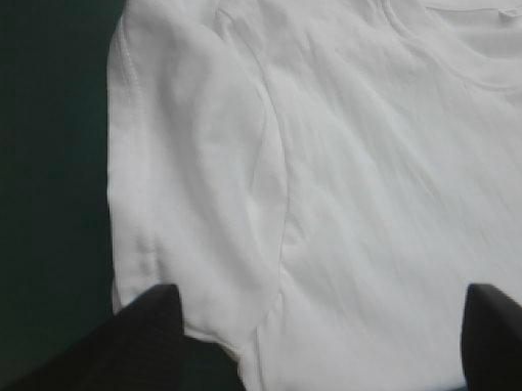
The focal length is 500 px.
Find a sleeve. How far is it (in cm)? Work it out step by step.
Pixel: (198, 188)
Opposite edges: (197, 23), (197, 337)
Size in the image = 337 - 23 = 314 px
Real size ≈ 16.5 cm
Distance = focal length × real size / size in the image = 500 × 16.5 / 314 = 26.3 cm
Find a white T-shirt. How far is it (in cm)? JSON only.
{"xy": [373, 140], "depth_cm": 29.8}
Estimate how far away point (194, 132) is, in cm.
26.4
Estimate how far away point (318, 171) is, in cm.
28.3
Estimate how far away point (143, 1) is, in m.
0.28
